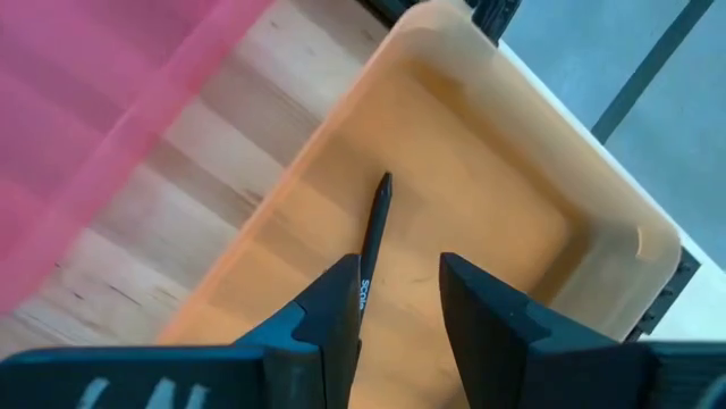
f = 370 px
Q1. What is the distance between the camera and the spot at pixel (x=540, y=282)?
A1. The spot at pixel (x=540, y=282) sits about 0.250 metres away.

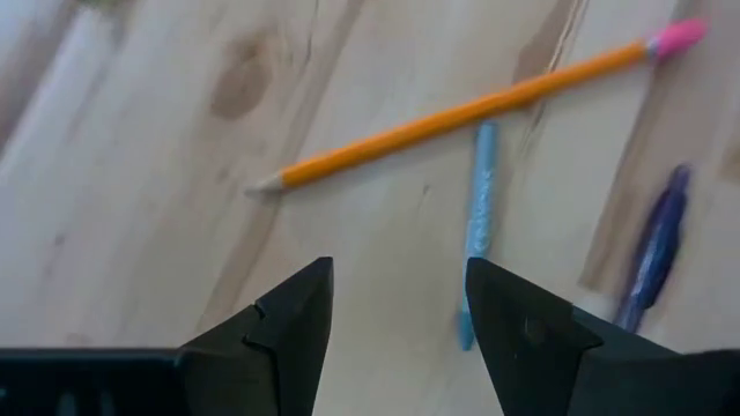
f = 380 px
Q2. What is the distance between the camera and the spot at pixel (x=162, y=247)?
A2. The spot at pixel (x=162, y=247) sits about 0.135 metres away.

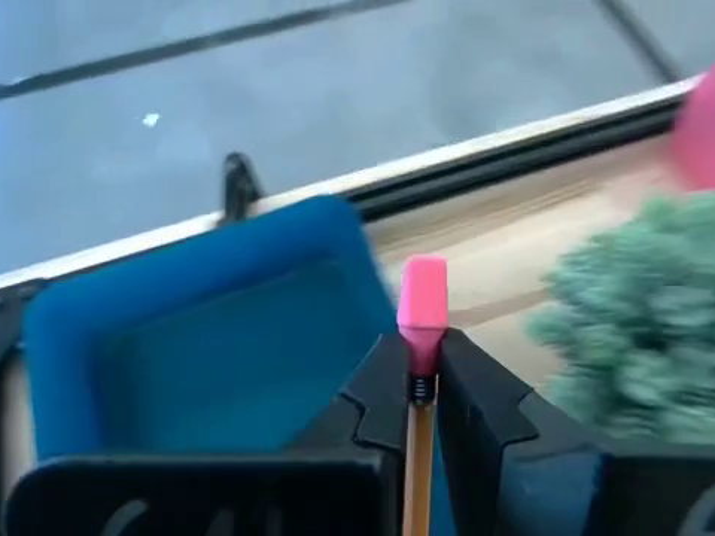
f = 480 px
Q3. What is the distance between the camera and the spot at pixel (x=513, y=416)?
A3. The spot at pixel (x=513, y=416) sits about 0.066 metres away.

